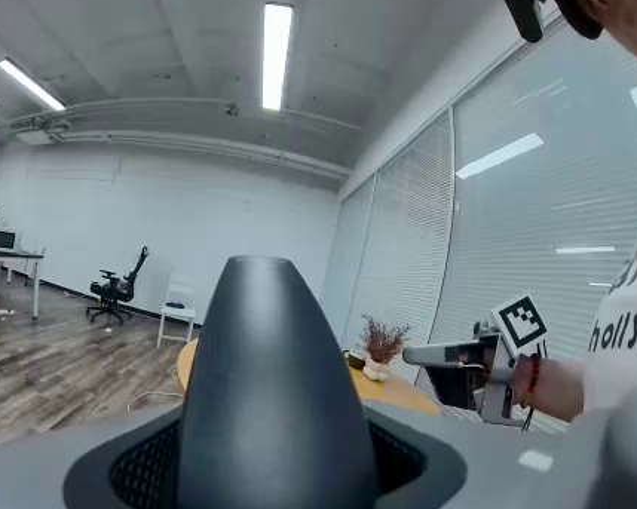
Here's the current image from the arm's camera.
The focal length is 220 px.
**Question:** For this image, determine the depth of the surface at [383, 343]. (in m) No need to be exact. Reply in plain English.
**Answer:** In camera coordinates, the surface at [383, 343] has a depth of 0.87 metres.

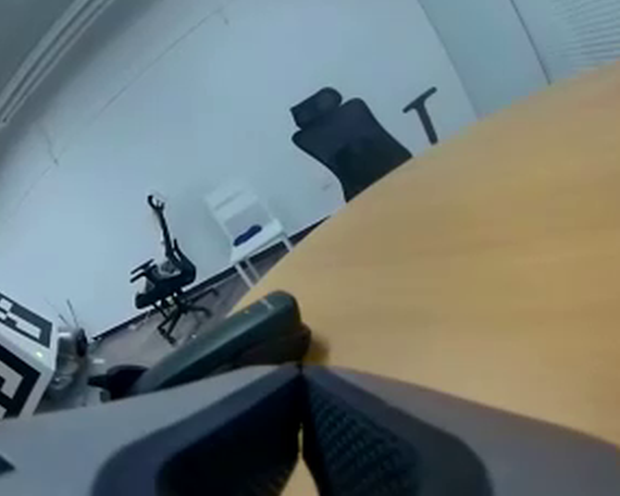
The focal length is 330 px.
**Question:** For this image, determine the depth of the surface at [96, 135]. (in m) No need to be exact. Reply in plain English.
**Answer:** In camera coordinates, the surface at [96, 135] has a depth of 2.86 metres.

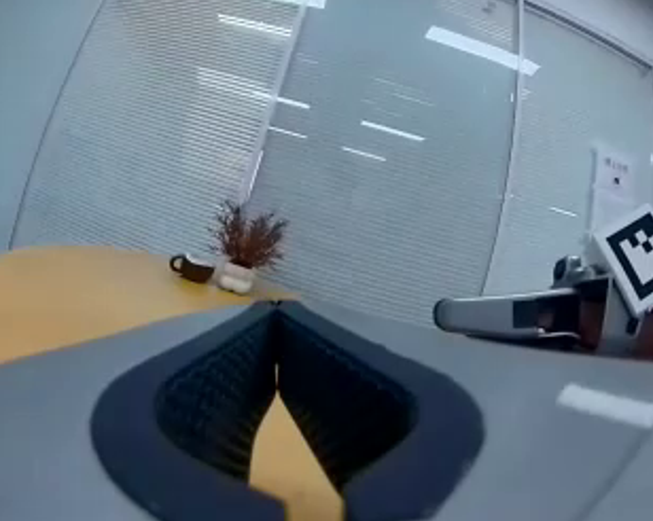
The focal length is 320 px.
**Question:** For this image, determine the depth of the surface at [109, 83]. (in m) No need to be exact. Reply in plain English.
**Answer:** In camera coordinates, the surface at [109, 83] has a depth of 1.13 metres.

